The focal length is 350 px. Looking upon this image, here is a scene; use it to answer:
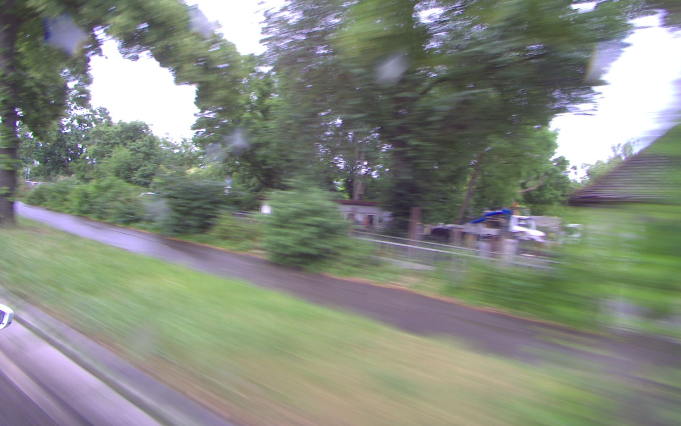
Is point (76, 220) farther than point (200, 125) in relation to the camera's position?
No

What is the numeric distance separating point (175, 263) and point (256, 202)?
75.4ft

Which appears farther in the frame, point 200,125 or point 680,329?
point 200,125

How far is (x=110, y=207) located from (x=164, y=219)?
3.77 meters

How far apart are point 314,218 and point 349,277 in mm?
1595

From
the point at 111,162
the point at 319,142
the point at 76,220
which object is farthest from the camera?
the point at 111,162

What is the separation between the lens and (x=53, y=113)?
582 inches

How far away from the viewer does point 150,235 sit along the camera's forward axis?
11.0 m

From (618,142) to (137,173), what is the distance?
41723mm

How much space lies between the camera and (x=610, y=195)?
11482 millimetres

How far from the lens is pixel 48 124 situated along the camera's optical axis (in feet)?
51.4

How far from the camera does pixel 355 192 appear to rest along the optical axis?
3481 centimetres

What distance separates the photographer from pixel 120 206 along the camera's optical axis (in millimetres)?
12590

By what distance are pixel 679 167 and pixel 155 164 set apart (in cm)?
4343

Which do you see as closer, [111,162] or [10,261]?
[10,261]

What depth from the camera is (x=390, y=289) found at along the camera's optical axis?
690 centimetres

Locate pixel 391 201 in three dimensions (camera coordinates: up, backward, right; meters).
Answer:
(0.98, -16.89, 2.36)

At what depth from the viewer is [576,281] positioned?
219 inches

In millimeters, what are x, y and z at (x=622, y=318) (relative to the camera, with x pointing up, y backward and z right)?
(-563, -2140, 1714)

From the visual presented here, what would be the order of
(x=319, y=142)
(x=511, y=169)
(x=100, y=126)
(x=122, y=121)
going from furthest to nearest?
(x=100, y=126)
(x=122, y=121)
(x=511, y=169)
(x=319, y=142)

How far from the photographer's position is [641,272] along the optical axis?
5.89ft

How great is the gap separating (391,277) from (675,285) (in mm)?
5814

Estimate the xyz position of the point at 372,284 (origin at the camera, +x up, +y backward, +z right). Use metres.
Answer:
(-1.21, -7.14, 0.63)
